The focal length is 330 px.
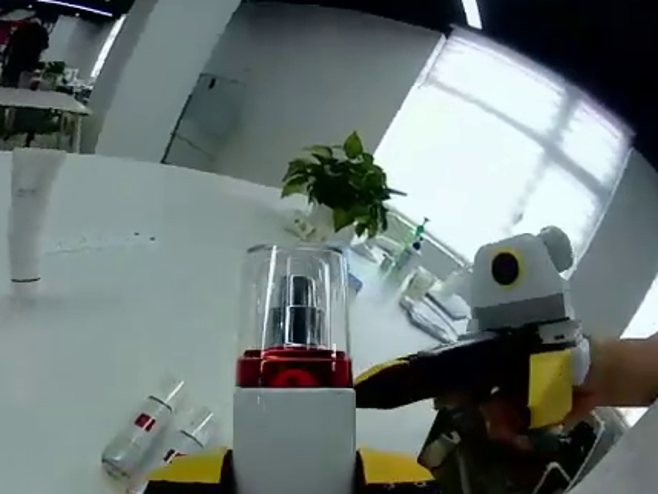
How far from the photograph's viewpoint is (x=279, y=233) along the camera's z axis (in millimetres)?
972

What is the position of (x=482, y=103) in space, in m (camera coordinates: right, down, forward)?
(1.191, -1.136, 2.125)

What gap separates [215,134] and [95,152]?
1.264m

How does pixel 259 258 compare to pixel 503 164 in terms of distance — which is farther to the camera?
pixel 503 164

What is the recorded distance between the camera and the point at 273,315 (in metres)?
0.100

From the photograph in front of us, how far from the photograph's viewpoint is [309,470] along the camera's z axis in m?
0.076

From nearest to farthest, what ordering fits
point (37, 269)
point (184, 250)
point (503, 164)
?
point (37, 269)
point (184, 250)
point (503, 164)

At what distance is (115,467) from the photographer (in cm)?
16.3

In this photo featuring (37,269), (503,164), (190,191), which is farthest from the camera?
(503,164)

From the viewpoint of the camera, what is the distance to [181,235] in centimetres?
62.5

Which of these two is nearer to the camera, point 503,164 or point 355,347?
point 355,347

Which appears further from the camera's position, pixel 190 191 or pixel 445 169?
pixel 445 169

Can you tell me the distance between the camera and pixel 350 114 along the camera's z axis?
2.525 metres

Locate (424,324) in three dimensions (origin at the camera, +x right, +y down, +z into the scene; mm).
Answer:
(280, 215, 895)

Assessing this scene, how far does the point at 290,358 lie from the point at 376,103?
2672 mm

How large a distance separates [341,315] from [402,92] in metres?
2.654

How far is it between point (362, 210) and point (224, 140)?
251.8 centimetres

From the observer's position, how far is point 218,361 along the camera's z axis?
365mm

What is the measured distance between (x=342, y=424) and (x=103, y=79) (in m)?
3.084

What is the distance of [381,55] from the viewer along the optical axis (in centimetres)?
241.4

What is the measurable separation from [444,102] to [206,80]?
2438mm

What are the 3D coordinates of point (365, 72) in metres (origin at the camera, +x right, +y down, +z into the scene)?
(0.351, -1.490, 2.470)

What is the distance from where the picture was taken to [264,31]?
2.874 metres
